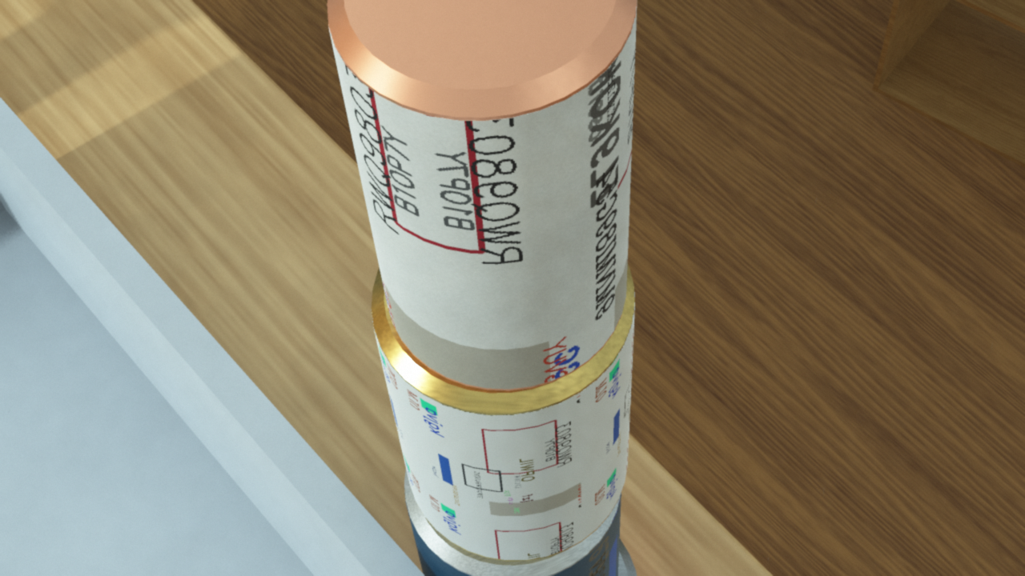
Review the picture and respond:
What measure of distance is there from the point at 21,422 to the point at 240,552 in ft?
0.412

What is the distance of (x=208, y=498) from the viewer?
0.672m

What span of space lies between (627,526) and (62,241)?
0.893 ft

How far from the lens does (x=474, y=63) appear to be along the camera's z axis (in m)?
0.309

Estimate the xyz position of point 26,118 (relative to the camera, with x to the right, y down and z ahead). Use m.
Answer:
(-0.254, -0.089, 0.798)

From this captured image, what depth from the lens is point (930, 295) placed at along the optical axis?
1751mm

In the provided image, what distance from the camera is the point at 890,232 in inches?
70.89

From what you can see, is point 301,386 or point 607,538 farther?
point 301,386

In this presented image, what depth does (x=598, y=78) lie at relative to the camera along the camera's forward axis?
1.026ft

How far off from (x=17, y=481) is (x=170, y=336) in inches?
5.96

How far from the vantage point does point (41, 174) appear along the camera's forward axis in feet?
2.051

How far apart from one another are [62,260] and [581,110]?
0.443 meters

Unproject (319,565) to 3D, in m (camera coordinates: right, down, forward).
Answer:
(-0.078, 0.112, 0.615)

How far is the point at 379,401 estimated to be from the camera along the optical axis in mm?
698

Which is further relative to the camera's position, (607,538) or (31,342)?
(31,342)

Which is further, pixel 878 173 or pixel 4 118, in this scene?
pixel 878 173

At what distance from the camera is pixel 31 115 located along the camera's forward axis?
0.799m
